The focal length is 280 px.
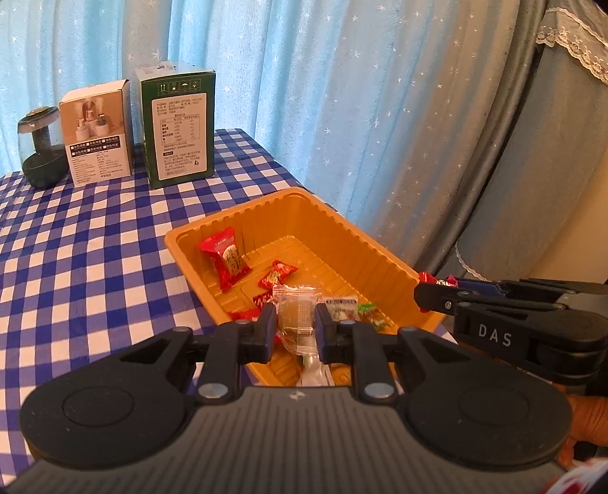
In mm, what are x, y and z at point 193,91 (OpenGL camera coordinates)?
(-167, 243, -397)

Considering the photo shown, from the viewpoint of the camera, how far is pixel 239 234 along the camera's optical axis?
36.9cm

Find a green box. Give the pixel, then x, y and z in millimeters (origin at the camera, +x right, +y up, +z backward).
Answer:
(179,129), at (-198, 187, -427)

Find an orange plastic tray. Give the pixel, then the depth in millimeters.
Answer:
(353, 236), 359 millimeters

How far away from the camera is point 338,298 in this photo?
0.326 metres

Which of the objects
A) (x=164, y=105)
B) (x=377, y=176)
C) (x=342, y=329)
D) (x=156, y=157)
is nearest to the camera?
(x=342, y=329)

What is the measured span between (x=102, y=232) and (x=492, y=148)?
1.257 meters

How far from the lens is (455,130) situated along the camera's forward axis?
0.911 metres

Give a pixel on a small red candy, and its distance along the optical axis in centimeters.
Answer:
[277, 274], 34.8 centimeters

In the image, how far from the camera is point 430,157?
1.017 meters

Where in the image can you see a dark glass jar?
[40,148]

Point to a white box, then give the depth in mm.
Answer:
(99, 133), 413 mm

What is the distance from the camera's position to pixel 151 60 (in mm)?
516

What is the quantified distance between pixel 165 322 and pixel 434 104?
1.074 metres

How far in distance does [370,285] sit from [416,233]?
3.205 feet

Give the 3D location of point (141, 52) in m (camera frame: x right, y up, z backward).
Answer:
(-0.365, 0.446, -0.489)

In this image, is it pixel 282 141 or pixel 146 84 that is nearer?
pixel 146 84

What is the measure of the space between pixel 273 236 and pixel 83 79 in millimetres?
739

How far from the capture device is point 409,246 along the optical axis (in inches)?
49.95

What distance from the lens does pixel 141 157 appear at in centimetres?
55.1

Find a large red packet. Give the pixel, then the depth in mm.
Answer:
(224, 258), 325 mm

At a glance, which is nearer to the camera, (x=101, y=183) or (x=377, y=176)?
(x=101, y=183)

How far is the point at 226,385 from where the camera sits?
0.203 ft
